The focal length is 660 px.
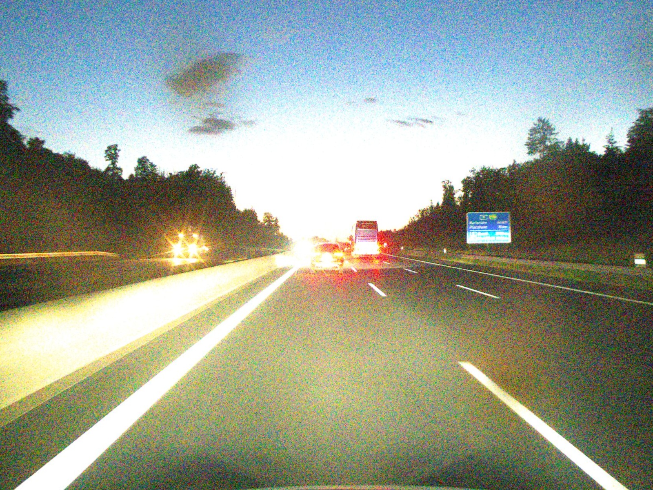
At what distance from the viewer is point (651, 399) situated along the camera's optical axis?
22.3 feet

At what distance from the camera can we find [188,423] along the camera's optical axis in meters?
5.75

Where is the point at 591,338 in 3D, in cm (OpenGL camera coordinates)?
(463, -156, -1144)

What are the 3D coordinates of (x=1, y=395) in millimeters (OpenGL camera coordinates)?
(-2952, -1301, -6032)

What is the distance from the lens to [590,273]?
3382 cm

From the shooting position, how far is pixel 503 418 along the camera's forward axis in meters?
6.05

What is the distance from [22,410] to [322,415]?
2.73m

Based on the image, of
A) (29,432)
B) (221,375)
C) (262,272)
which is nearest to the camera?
(29,432)

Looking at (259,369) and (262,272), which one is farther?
(262,272)

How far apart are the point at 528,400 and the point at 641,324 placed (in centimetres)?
830

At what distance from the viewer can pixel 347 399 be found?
21.9ft

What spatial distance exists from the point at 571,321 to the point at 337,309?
536 centimetres

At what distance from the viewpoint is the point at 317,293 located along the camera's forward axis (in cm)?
2127

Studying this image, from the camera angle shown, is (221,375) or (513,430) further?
(221,375)

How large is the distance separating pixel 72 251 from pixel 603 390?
204 feet

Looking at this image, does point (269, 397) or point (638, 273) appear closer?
point (269, 397)

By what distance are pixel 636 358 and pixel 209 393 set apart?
20.3 ft

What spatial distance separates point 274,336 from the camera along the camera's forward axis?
36.2 feet

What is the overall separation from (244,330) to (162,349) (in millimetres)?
2464

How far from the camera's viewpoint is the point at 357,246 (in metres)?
71.2

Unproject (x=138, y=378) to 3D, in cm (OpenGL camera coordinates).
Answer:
(-215, -145, -757)

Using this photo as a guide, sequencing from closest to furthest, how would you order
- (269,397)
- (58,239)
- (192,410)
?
(192,410)
(269,397)
(58,239)

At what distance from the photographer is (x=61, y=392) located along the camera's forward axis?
6.80m
